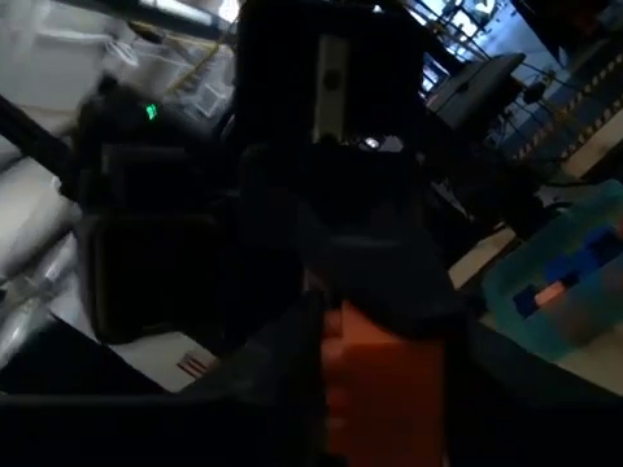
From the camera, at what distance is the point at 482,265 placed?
2.204ft

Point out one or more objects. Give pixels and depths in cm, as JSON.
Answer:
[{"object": "block", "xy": [380, 361], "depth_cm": 8.0}]

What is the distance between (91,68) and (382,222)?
12.748 ft

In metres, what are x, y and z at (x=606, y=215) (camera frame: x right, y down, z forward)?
(0.336, -0.020, 0.459)

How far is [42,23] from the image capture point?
268.5cm

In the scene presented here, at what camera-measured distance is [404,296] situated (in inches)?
3.52

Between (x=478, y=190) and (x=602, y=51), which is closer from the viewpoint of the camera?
(x=478, y=190)

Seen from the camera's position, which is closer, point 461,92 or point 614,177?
point 614,177

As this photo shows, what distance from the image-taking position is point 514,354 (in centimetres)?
6.9

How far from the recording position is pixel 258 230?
0.458 ft

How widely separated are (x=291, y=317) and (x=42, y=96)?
3.658 metres

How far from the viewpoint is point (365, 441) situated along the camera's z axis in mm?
82

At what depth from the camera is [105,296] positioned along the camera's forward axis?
155mm

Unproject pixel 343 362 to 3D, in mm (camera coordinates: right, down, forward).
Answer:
(6, 25, 80)

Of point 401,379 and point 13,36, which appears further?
point 13,36

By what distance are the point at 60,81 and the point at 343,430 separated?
3.753 meters

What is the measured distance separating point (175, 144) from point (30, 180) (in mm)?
3857

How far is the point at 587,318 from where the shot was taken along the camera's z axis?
1.304 ft
